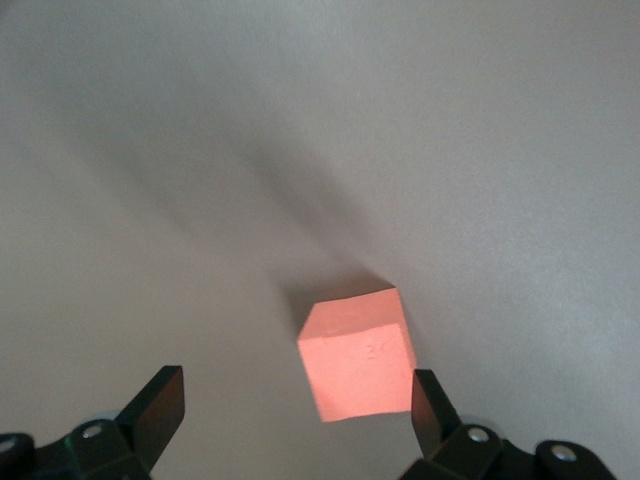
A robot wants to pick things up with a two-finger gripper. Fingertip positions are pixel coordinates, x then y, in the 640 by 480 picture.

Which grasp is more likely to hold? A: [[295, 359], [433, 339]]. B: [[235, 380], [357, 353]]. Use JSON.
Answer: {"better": "A", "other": "finger_hits_object"}

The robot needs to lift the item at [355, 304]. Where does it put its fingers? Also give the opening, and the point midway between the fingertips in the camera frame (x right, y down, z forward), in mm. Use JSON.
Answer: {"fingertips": [[292, 352], [433, 349]], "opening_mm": 90, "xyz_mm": [24, 68, 247]}

